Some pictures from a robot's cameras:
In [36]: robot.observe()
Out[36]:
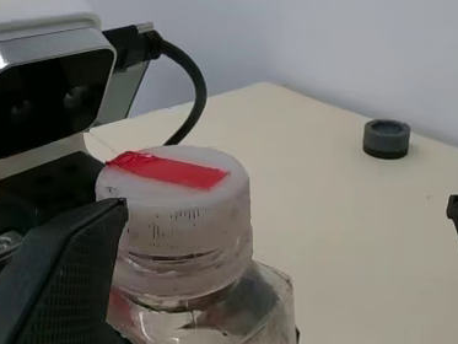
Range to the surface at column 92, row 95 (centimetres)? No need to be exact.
17 cm
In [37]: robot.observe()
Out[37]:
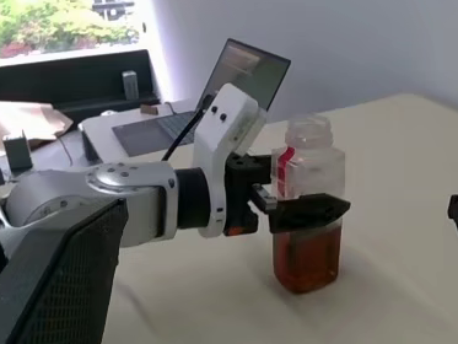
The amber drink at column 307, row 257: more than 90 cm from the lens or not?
no
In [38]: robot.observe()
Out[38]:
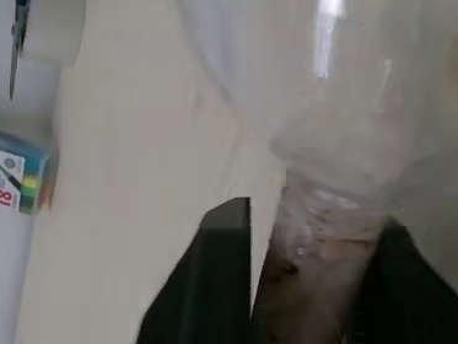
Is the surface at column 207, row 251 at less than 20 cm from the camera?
yes
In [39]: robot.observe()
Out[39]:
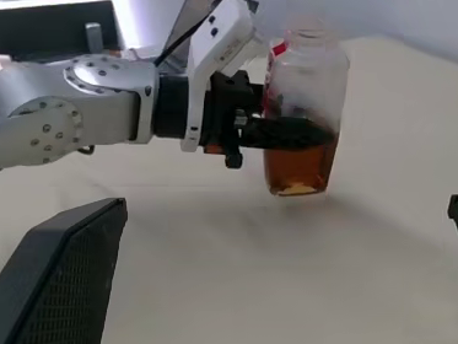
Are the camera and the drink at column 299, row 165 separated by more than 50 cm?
no
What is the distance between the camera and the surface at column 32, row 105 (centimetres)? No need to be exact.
31 cm
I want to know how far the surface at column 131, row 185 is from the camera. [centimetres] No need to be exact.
47 cm
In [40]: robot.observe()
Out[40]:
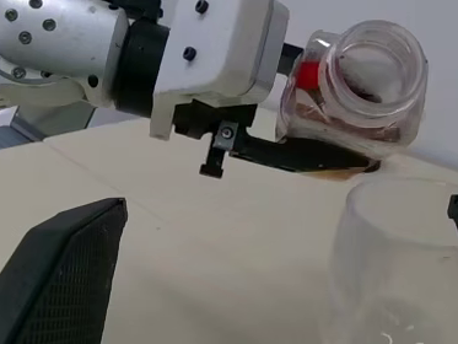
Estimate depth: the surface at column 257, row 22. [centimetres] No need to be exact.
18 cm
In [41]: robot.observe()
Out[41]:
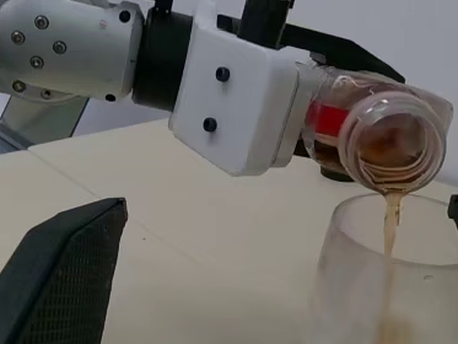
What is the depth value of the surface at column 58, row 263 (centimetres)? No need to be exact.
7 cm
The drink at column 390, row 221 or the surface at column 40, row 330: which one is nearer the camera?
the surface at column 40, row 330
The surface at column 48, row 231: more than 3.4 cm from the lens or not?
yes
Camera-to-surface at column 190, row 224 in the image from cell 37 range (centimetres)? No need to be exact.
38 cm
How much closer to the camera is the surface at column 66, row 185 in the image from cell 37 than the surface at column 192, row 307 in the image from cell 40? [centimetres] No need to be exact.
6 cm
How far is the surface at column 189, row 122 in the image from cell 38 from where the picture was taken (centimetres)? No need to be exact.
22 cm
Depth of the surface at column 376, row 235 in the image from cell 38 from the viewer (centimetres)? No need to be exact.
7 cm
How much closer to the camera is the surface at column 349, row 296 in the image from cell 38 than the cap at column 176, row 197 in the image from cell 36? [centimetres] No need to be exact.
5 cm
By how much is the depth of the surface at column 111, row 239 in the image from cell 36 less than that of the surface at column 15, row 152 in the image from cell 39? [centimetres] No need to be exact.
22 cm
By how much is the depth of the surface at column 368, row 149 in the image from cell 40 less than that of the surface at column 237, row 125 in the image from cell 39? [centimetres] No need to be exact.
16 cm
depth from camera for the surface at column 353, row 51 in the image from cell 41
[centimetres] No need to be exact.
23 cm
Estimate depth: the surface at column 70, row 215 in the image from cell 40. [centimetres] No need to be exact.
9 cm
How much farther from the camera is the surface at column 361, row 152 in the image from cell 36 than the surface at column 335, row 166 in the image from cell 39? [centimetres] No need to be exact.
18 cm
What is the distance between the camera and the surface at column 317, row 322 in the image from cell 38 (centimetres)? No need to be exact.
7 cm
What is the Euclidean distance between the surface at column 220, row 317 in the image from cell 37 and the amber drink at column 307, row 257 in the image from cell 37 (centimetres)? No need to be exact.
9 cm
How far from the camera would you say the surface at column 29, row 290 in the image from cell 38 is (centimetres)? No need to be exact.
58 cm
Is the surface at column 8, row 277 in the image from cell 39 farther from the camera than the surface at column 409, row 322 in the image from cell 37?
no
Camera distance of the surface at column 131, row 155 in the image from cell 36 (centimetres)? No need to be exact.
15 cm
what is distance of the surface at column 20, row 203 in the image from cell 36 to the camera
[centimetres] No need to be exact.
17 cm
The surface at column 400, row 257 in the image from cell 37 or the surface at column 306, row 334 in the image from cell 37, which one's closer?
the surface at column 306, row 334 in the image from cell 37
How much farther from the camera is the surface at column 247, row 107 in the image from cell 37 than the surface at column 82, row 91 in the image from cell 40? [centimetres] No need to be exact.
12 cm
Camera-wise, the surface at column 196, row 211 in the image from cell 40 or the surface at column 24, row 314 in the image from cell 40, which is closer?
the surface at column 24, row 314 in the image from cell 40
